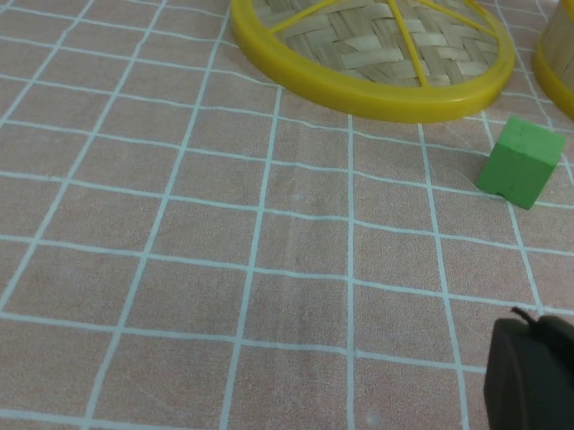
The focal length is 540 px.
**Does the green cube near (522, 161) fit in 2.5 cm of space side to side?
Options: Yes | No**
No

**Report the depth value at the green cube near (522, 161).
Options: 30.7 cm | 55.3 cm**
30.7 cm

